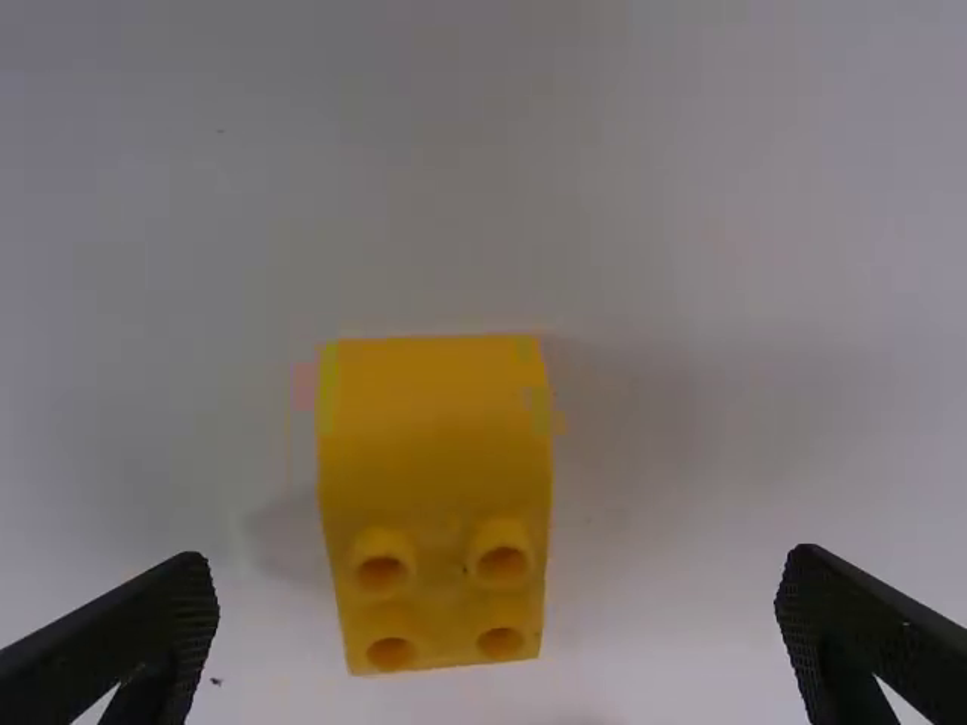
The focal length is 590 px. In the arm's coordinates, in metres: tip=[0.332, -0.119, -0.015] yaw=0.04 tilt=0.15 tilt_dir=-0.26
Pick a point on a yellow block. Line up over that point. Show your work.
Yellow block: at (434, 431)
Going straight down, the gripper lands at: (499, 582)
Offset right in the picture: about -0.009 m
Offset up in the picture: about 0.033 m
Picture right, in the arm's axes = (cos(yaw), sin(yaw)) = (cos(0.04), sin(0.04)) = (0.999, 0.040)
Picture up, in the arm's axes = (-sin(yaw), cos(yaw)) = (-0.040, 0.999)
Move = offset right * picture right + offset up * picture up = -0.009 * (0.999, 0.040) + 0.033 * (-0.040, 0.999) = (-0.010, 0.033) m
Goal = tip + move = (0.332, -0.119) + (-0.010, 0.033) = (0.322, -0.086) m
Distance to move = sqrt((-0.010)^2 + 0.033^2) = 0.034 m
Lined up before the move (within 0.02 m)? 0.034 >= 0.02, so no
